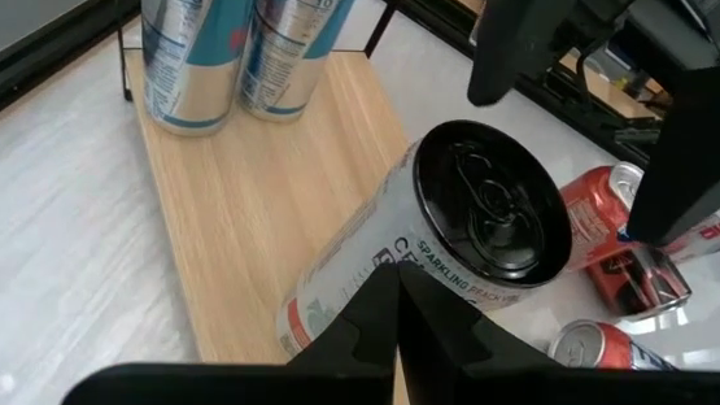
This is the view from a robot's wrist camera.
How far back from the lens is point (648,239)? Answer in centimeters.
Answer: Roughly 12.4 cm.
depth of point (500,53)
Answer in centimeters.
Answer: Point (500,53) sits about 10.2 cm away.
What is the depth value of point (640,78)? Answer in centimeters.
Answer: 74.0 cm from the camera.
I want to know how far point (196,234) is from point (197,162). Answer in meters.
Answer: They're about 0.049 m apart.
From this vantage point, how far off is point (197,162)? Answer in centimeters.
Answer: I'd estimate 26.3 cm.
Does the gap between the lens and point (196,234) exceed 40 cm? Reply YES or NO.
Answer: NO
